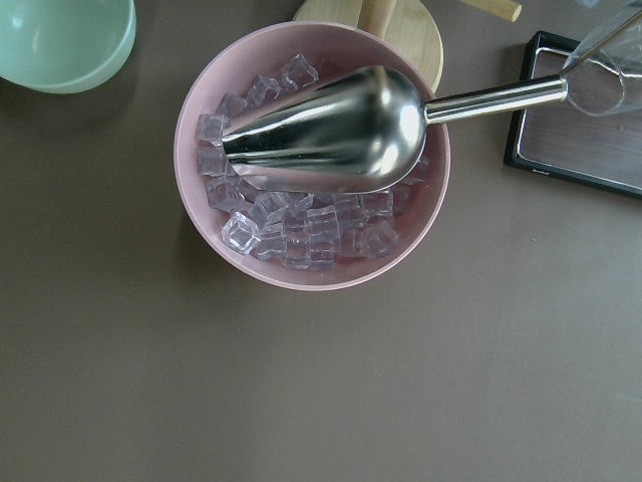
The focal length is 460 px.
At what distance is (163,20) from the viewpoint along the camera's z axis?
43.6 cm

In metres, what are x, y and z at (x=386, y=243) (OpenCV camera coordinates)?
(0.050, 0.003, 0.359)

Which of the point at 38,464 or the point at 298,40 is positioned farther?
the point at 38,464

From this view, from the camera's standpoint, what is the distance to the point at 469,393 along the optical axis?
1.374 feet

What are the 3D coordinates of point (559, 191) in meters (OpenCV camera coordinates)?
(0.227, -0.046, 0.443)

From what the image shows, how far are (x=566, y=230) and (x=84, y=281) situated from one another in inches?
17.47

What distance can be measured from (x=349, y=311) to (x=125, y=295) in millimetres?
199

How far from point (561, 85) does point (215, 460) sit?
397mm

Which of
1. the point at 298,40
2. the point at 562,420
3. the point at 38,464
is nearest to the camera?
the point at 298,40

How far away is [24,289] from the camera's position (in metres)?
0.404

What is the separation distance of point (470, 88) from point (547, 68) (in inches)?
3.02

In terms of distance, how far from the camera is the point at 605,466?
1.376ft

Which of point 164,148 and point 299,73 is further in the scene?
point 164,148

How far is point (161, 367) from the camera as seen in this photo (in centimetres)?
40.5

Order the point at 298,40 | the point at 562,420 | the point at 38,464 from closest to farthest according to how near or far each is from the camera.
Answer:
the point at 298,40 < the point at 38,464 < the point at 562,420

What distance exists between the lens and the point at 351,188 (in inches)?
13.57

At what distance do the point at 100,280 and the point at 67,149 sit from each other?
0.404 feet

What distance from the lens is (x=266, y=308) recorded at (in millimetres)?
415

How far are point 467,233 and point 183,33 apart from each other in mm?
327

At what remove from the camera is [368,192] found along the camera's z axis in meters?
0.349

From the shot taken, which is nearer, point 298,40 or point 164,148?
point 298,40

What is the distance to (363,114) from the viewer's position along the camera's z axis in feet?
1.056

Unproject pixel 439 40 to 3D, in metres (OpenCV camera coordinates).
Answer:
(0.112, -0.189, 0.442)
